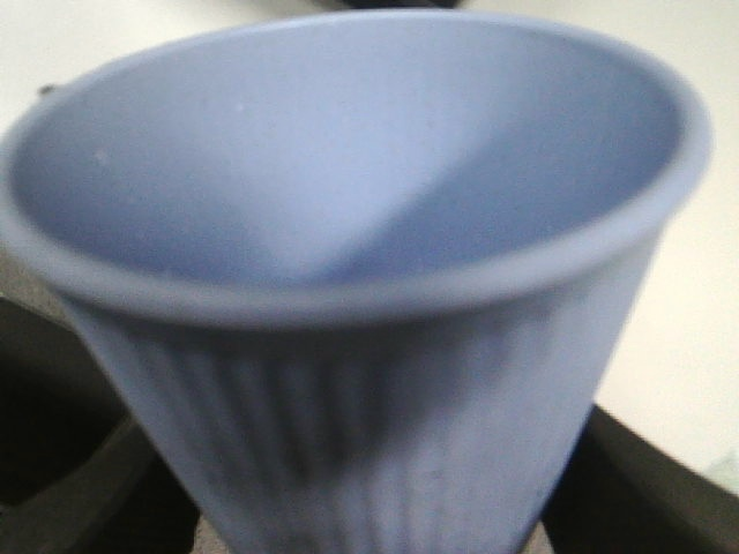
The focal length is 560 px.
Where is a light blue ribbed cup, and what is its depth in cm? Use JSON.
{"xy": [344, 245], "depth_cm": 12.7}
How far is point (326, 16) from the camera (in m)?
0.109
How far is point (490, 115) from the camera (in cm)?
10.5
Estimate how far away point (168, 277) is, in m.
0.098
